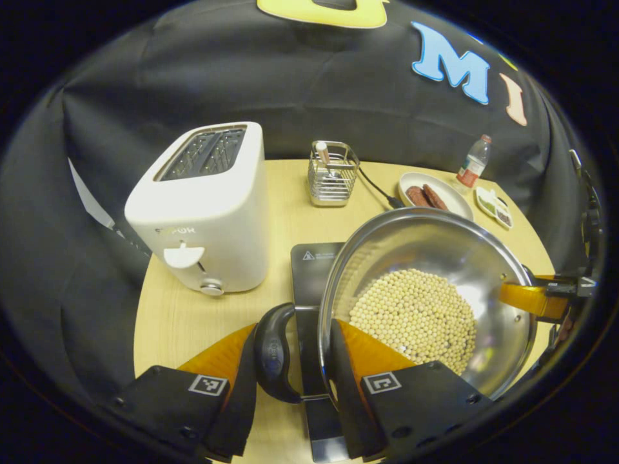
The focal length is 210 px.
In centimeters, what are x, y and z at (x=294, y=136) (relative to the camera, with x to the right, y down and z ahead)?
(-3.2, -26.2, 45.0)

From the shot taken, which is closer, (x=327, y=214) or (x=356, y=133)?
(x=327, y=214)

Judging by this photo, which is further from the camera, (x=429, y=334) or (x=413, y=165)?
(x=413, y=165)

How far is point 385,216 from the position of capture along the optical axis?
20.4 cm

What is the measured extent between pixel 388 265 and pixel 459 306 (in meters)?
0.130

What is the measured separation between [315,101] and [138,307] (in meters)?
0.567

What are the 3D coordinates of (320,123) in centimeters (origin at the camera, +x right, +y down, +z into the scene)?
(3.1, -29.5, 43.1)

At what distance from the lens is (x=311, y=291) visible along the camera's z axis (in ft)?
0.718

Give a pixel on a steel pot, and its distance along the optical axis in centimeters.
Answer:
(427,258), 24.6 centimeters

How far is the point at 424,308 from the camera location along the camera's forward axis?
0.677ft

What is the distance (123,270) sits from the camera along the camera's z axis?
32.0 centimetres

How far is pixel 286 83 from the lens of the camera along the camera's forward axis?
328 millimetres

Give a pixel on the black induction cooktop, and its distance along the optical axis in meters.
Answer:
(313, 263), 0.244 meters

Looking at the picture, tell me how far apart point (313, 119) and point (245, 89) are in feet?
0.582

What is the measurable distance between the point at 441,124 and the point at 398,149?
0.197m

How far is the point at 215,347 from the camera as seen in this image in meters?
0.096

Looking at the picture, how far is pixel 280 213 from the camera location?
373 mm

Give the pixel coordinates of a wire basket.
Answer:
(333,174)

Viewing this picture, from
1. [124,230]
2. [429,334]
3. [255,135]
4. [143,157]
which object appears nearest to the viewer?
[429,334]

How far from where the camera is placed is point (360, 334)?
12.0 centimetres

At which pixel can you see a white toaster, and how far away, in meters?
(206, 207), 0.137 meters

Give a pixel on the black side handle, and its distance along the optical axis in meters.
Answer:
(272, 353), 0.107 meters
